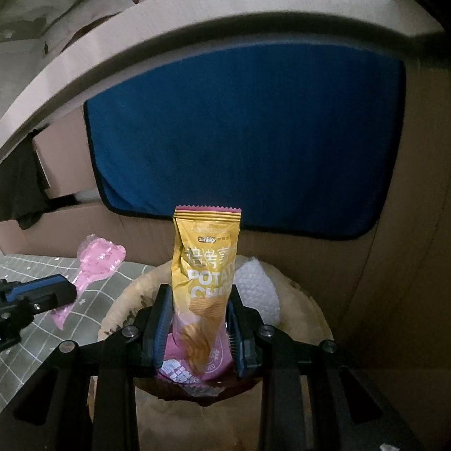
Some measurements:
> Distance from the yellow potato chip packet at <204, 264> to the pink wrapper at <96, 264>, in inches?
4.6 inches.
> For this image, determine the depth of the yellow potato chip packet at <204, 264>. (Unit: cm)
10.0 centimetres.
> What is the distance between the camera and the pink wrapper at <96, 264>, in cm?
17.1 centimetres.
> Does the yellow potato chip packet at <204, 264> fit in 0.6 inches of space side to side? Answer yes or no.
No.
